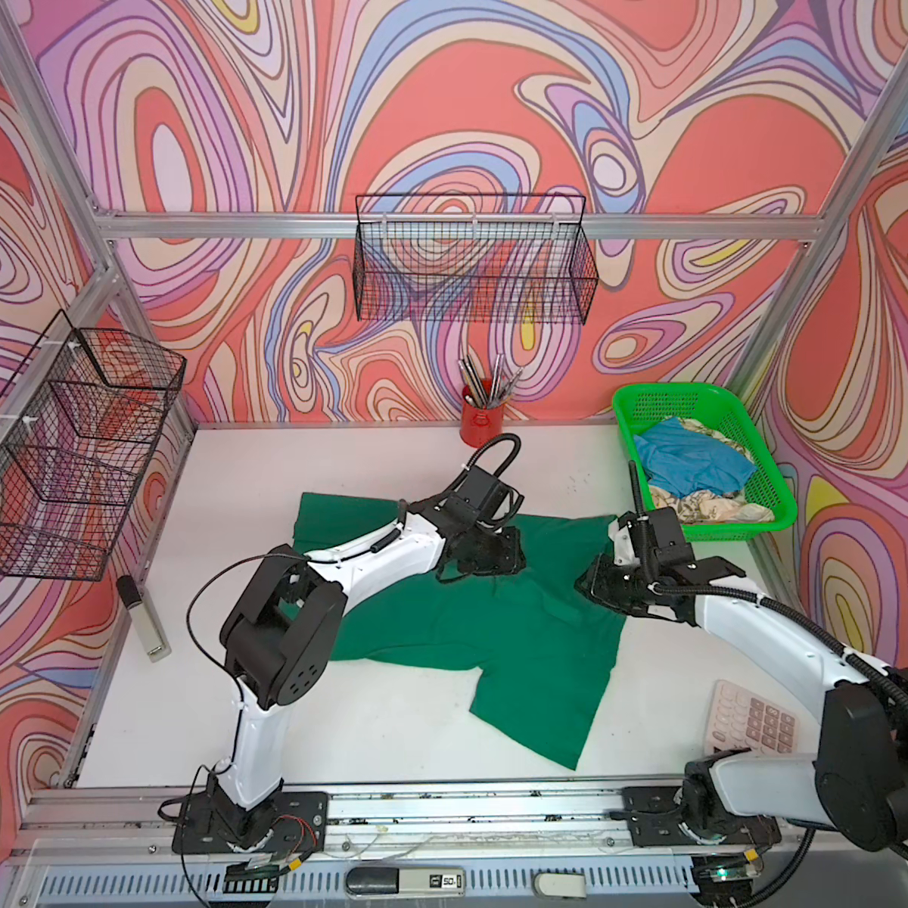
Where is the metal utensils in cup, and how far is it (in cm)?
(484, 393), 117.6 cm
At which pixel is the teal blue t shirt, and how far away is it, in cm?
(677, 458), 111.0 cm
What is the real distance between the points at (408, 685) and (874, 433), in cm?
80.9
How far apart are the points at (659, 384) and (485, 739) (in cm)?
82.4
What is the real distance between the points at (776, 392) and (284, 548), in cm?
100.7
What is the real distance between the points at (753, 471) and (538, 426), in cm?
43.9
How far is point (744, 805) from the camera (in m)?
0.609
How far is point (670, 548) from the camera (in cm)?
69.9
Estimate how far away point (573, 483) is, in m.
1.142
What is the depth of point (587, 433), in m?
1.266
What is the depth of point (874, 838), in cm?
42.2
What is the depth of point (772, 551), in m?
1.089
